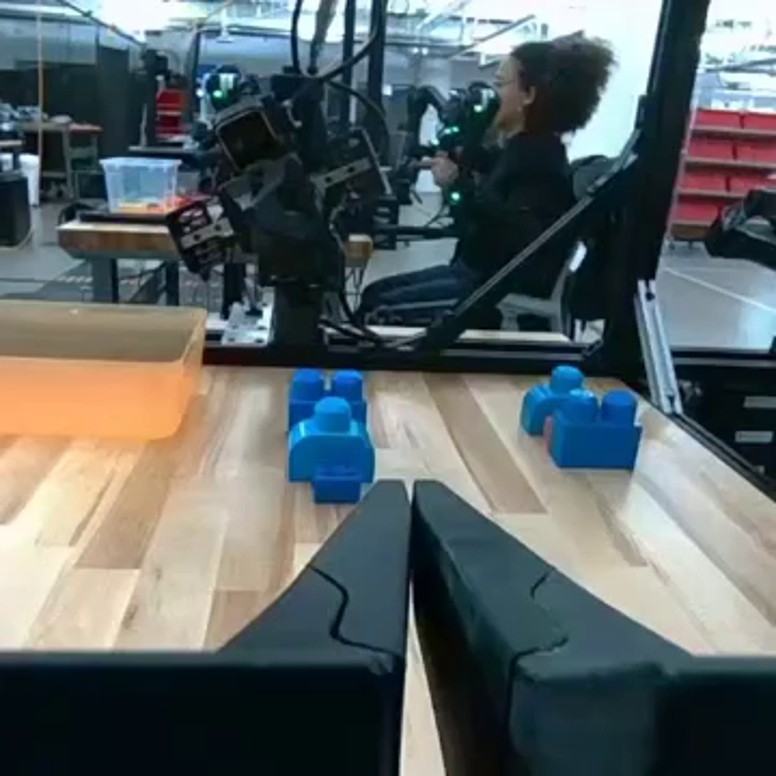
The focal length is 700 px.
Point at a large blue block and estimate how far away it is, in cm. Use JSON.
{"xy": [328, 440], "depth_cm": 49.7}
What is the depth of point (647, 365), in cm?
72.4
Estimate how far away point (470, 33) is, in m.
3.72
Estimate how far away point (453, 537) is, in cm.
8.4
